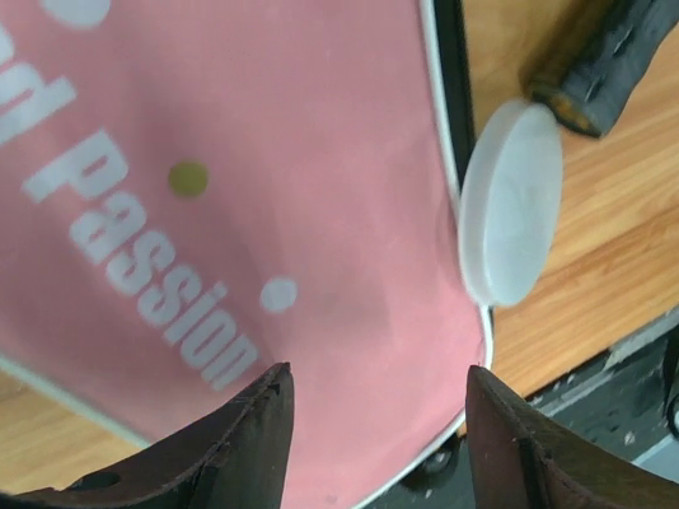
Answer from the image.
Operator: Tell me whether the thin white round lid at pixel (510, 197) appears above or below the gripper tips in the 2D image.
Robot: Above.
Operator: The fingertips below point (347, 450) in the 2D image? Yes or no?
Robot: No.
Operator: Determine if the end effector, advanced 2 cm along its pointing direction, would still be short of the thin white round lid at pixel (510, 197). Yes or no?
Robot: Yes.
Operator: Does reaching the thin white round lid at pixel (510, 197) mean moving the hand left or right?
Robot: Right.
